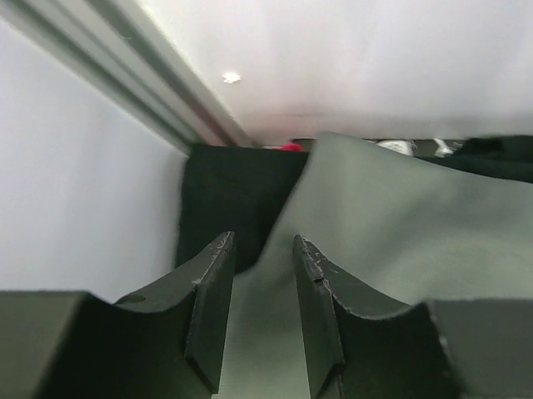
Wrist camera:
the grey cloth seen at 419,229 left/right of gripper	right
